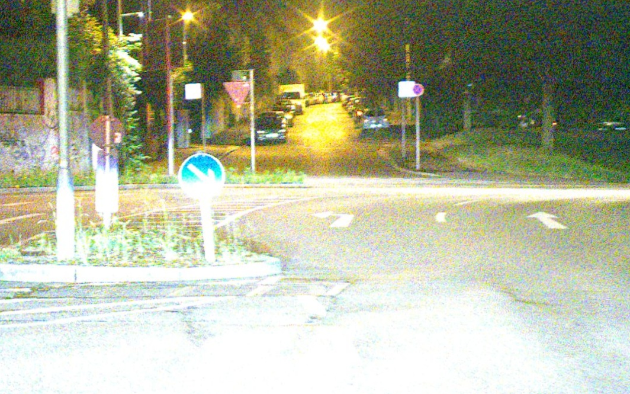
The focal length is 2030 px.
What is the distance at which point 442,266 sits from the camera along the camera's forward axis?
66.7 ft

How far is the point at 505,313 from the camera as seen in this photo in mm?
15124

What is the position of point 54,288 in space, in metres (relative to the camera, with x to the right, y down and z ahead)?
(-2.31, 0.81, 17.93)

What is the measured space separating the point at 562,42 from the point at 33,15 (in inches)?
965

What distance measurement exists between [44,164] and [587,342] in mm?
38536

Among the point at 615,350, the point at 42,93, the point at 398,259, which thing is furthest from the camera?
the point at 42,93

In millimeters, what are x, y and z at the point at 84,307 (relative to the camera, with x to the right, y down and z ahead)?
(-1813, 866, 15931)

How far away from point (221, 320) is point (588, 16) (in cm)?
5829

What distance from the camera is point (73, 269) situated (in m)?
18.4

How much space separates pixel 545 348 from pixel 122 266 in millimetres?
6110

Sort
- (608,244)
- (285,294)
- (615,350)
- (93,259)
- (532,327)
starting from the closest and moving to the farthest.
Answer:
1. (615,350)
2. (532,327)
3. (285,294)
4. (93,259)
5. (608,244)

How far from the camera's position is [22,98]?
5085 centimetres

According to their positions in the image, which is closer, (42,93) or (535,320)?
(535,320)

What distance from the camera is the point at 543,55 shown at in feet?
256

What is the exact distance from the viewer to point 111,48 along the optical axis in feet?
196

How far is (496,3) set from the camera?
72.6 meters

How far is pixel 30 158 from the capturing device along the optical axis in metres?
50.7

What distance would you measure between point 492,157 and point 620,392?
2420 inches

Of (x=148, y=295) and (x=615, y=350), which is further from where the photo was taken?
(x=148, y=295)

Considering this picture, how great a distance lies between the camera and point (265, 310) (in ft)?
51.1

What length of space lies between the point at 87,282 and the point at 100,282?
13cm

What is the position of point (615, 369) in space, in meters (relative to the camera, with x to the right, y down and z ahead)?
(1.80, 1.02, 12.23)

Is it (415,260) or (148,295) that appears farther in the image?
(415,260)
